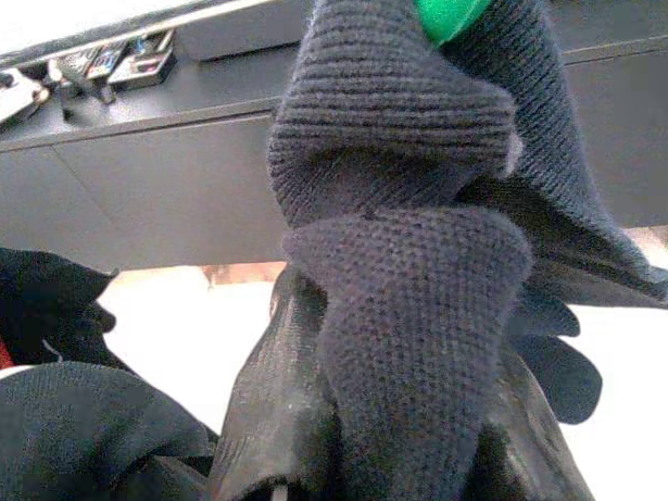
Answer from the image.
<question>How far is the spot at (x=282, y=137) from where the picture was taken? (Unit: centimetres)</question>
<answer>Maybe 6.4 centimetres.</answer>
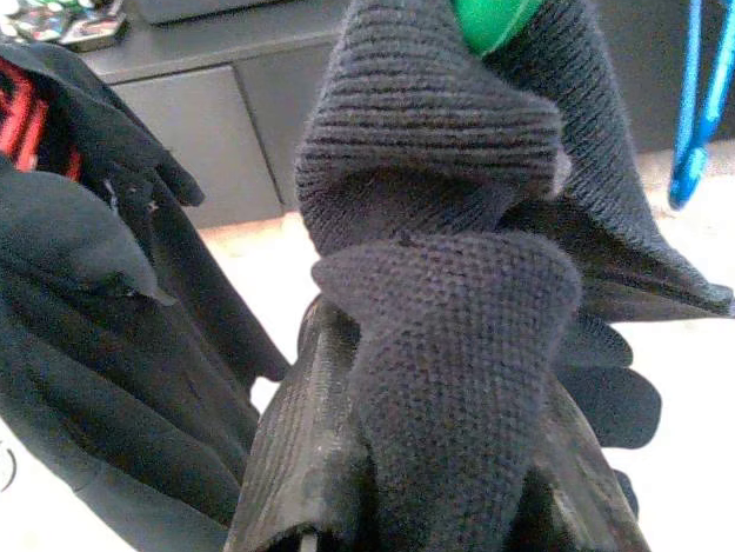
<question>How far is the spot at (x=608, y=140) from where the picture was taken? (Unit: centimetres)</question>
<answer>Maybe 6.6 centimetres.</answer>
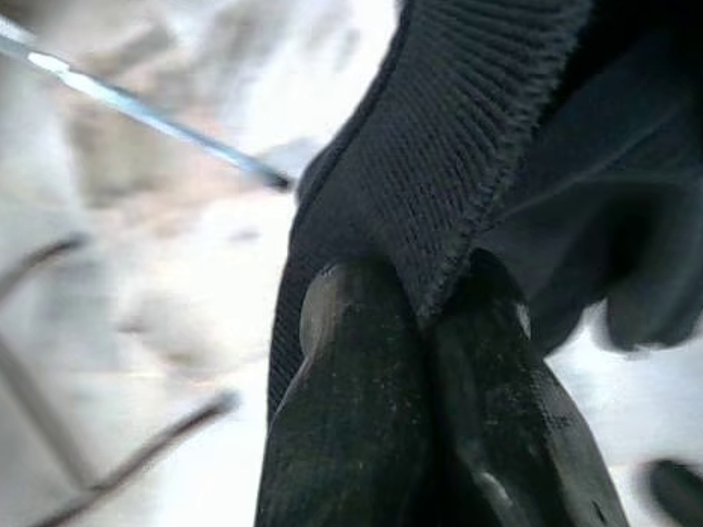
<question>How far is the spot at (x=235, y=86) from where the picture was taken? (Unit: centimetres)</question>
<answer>Maybe 104.1 centimetres.</answer>
